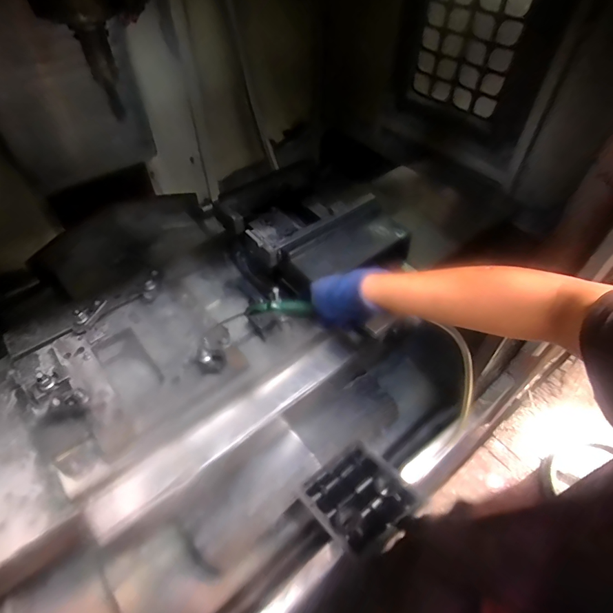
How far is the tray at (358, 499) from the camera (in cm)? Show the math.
Opposite edges: (327, 463), (392, 533)
Physical size ≈ 21.1 cm
Size in pixels = √((392 - 327)² + (533 - 463)²) = 96 px
Focal length ≈ 390 px
Distance = focal length × physical size / size in pixels = 390 × 21.1 / 96 = 85.7 cm
